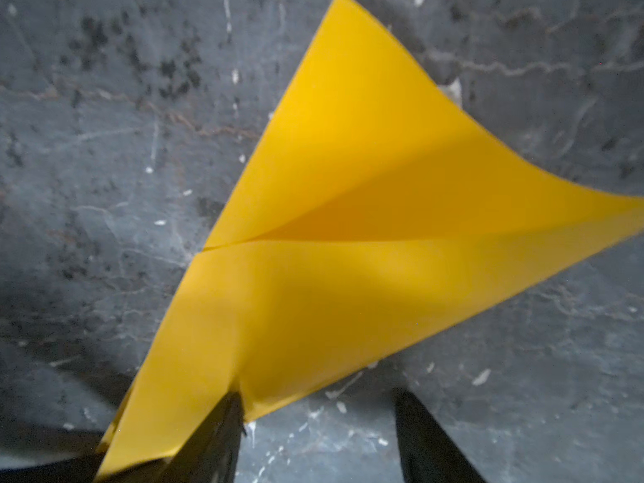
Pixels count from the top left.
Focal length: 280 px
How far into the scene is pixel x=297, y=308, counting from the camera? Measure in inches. around 3.3 inches
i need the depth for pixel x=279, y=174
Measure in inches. around 2.9 inches
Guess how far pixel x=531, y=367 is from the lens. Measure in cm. around 9.0 centimetres
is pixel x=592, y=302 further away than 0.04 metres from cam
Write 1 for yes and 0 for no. 1
